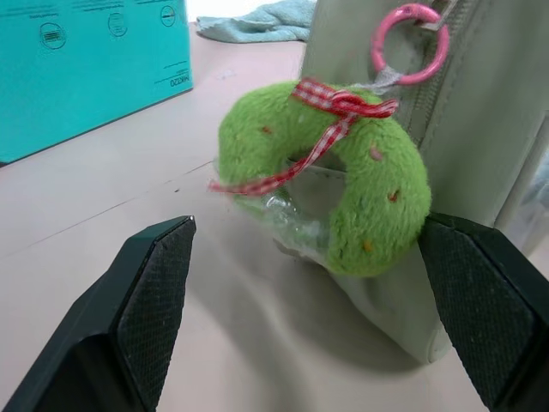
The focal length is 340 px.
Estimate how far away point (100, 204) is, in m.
0.215
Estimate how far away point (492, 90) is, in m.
0.090
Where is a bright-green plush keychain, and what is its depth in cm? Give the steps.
Location: (280, 120)
Edges: (239, 100), (421, 227)
Apparent size = sqrt((421 - 239)**2 + (227 - 100)**2) = 222 px
Actual size ~ 7.0 cm
Distance = focal length * actual size / apparent size = 340 * 7.0 / 222 = 10.7 cm
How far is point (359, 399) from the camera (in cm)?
13.2
